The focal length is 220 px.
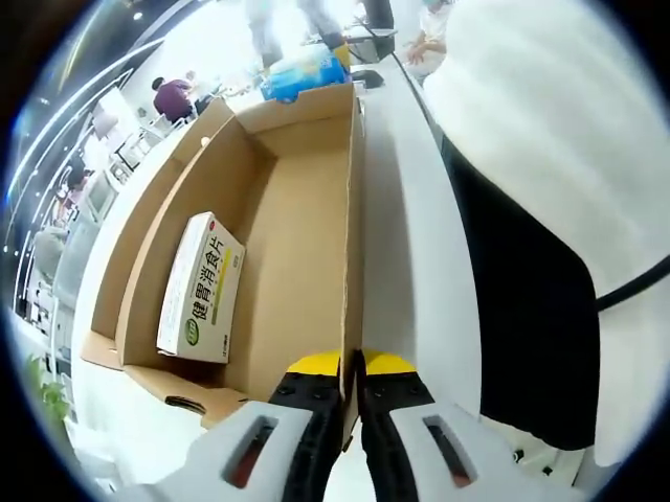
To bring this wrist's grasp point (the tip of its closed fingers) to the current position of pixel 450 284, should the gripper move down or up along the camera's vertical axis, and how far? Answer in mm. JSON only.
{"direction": "up", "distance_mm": 26}

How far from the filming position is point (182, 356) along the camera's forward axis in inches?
4.41

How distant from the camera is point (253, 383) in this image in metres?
0.151

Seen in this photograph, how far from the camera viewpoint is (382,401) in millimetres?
62

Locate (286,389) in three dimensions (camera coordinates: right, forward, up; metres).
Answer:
(-0.023, 0.070, -0.050)

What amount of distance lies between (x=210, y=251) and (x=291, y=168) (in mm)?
154

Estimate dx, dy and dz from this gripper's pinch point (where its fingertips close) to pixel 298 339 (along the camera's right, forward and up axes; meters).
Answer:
(-0.035, 0.039, -0.016)

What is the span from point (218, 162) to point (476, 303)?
0.932 feet

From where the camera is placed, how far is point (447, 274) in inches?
6.63

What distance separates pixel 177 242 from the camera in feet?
0.491

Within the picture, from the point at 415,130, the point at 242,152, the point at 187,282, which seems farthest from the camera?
the point at 415,130

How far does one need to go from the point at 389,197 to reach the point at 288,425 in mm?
207

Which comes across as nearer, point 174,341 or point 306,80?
point 174,341

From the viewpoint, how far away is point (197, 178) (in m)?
0.169

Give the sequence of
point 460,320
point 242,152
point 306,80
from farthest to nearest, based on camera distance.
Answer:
point 242,152, point 306,80, point 460,320

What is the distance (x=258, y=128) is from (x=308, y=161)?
0.081m

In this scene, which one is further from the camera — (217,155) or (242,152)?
(242,152)

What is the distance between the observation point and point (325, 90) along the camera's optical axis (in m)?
0.192

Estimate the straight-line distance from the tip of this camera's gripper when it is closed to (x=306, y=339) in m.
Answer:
0.050

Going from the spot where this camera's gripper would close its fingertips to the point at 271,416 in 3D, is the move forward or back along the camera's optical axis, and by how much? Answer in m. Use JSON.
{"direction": "back", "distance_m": 0.072}

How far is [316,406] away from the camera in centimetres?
6.1

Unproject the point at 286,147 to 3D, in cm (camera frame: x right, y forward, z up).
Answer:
(-8.0, 26.3, 14.2)

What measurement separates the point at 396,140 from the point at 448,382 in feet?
0.901

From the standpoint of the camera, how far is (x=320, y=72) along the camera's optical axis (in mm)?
186

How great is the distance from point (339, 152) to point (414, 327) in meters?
0.220

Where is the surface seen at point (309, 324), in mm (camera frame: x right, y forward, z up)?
(-29, 168, -55)
